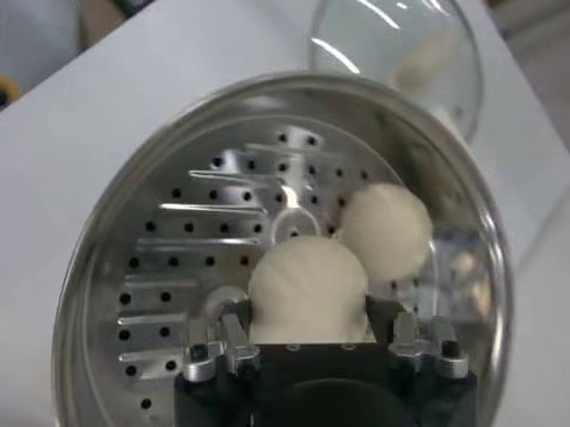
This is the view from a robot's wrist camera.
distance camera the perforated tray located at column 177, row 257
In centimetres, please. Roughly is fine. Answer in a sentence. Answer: The distance from the camera to the perforated tray located at column 177, row 257 is 26 centimetres.
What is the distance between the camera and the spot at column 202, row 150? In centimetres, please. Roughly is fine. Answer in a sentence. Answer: Looking through the camera, the spot at column 202, row 150 is about 27 centimetres away.
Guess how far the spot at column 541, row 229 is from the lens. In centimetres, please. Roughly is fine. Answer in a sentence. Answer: From where the picture was taken, the spot at column 541, row 229 is about 62 centimetres away.
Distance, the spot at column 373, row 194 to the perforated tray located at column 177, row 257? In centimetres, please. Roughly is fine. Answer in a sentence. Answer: The real-world distance between the spot at column 373, row 194 and the perforated tray located at column 177, row 257 is approximately 15 centimetres.
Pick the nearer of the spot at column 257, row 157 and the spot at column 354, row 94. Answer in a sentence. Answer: In this photo, of the spot at column 257, row 157 and the spot at column 354, row 94, the one closer to the camera is the spot at column 354, row 94.
